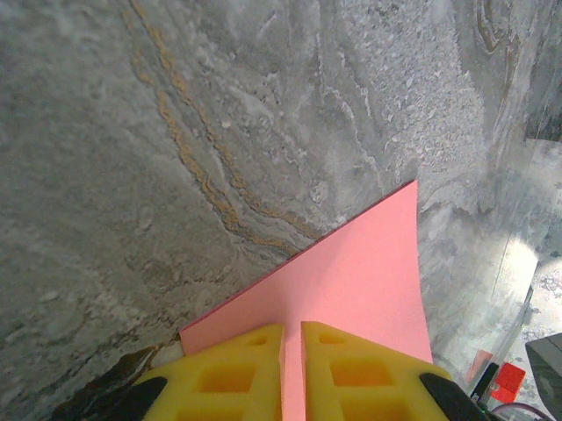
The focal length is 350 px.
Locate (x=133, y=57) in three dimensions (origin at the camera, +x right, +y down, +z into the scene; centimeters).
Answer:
(-2.2, -2.2, 4.9)

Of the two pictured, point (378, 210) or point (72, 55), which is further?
point (378, 210)

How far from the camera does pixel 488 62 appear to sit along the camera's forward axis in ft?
0.489

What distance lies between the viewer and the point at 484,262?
255mm

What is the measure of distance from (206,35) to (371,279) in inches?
3.88

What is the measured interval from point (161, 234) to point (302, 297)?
4.9 centimetres

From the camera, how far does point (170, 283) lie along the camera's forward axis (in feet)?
0.212

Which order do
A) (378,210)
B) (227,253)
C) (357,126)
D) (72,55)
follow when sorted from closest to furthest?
(72,55) → (227,253) → (357,126) → (378,210)

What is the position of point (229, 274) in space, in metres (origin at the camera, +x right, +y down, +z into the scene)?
(-0.012, 0.014, 0.074)

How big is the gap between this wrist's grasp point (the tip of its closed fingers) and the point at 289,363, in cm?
1.2

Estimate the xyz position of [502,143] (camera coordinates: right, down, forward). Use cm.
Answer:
(12.8, -4.0, 20.1)

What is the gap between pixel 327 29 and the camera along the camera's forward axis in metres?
0.075

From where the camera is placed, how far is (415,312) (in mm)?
173

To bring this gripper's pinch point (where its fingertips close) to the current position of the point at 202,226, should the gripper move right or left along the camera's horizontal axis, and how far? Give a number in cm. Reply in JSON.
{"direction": "left", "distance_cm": 1.7}

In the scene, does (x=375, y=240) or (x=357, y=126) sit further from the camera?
(x=375, y=240)

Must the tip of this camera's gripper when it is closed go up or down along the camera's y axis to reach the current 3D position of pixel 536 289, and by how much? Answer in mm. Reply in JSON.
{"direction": "down", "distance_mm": 106}

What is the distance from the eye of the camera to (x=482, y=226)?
0.725 ft

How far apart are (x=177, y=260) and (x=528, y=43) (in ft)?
0.705

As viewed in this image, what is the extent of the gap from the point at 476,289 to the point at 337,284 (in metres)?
0.207

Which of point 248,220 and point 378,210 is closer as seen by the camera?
point 248,220

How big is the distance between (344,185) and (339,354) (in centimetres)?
4.5

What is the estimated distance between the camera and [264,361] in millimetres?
69

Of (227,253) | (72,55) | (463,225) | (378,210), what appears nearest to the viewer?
(72,55)

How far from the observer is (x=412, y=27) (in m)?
0.098

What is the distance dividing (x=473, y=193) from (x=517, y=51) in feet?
0.245

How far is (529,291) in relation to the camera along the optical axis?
58.5 cm

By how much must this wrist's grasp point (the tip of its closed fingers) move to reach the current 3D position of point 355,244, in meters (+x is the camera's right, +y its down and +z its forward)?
(0.021, -0.024, 0.016)
